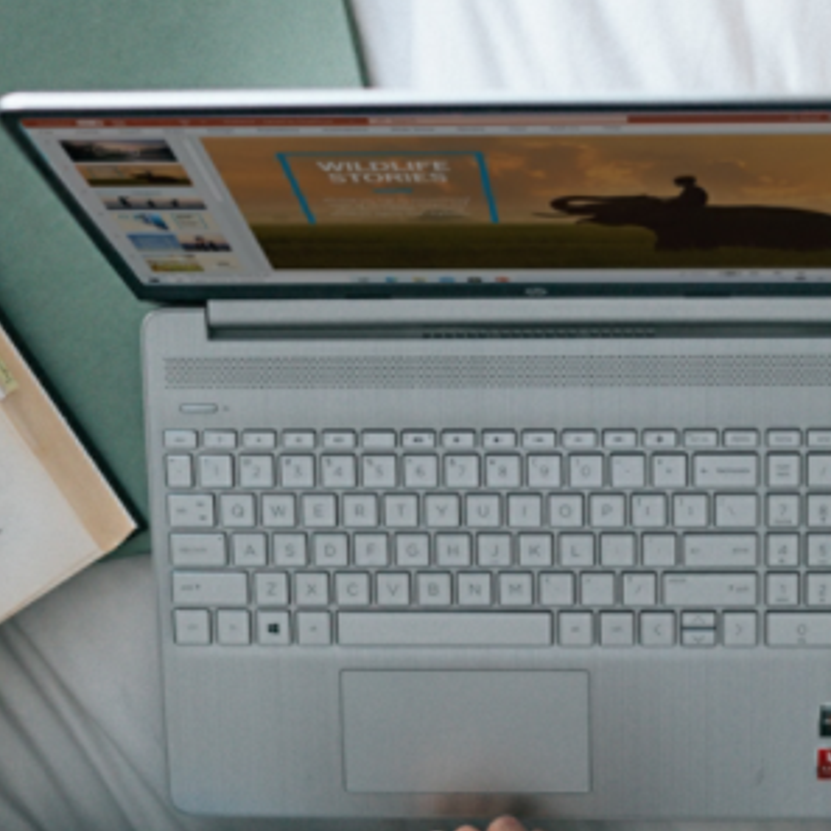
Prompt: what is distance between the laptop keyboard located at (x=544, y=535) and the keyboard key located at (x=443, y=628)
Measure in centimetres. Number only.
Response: 6.2

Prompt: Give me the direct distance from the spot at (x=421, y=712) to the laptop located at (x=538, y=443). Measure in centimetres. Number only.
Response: 13.4

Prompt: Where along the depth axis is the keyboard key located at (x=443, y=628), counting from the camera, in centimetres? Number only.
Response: 77.7

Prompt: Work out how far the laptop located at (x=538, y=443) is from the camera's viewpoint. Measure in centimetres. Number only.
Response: 77.0

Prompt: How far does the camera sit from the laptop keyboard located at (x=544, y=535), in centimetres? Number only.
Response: 77.4

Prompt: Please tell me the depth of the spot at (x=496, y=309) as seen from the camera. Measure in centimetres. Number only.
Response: 75.6

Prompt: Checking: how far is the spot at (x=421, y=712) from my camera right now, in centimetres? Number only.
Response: 78.5

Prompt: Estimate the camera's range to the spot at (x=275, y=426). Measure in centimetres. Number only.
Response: 77.2

